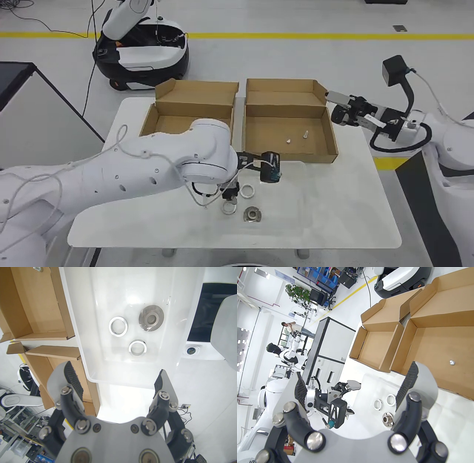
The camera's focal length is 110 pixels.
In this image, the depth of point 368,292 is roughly 2.38 metres.
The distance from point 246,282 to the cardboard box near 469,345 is 7.16 metres.
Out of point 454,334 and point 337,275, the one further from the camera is point 337,275.
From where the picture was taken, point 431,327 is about 0.40 metres away.
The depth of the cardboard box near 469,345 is 0.29 metres.
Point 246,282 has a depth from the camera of 4.26 metres.
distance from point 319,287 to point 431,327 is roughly 5.13 metres
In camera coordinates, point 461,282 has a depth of 0.37 metres.
